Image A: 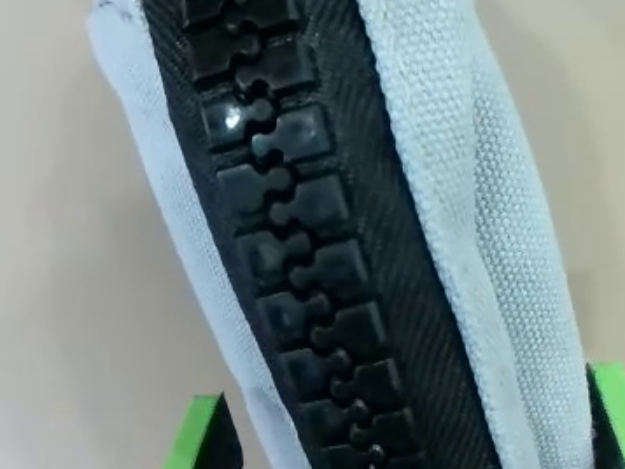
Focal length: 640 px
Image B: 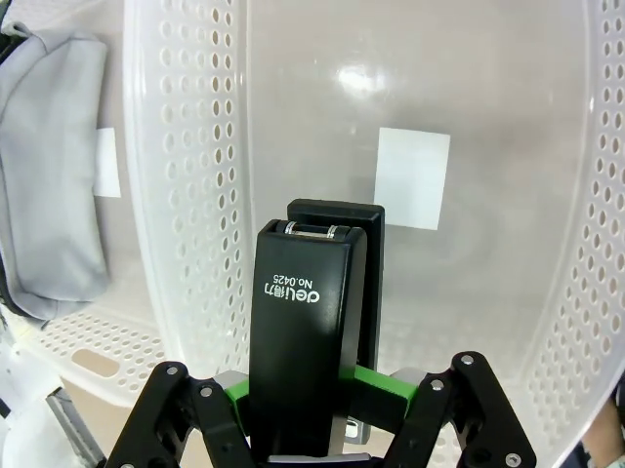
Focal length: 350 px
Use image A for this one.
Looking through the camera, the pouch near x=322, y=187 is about 7.6 centimetres away.
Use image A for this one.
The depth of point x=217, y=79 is 7.6 centimetres.
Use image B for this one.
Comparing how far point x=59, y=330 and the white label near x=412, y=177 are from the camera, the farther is point x=59, y=330.
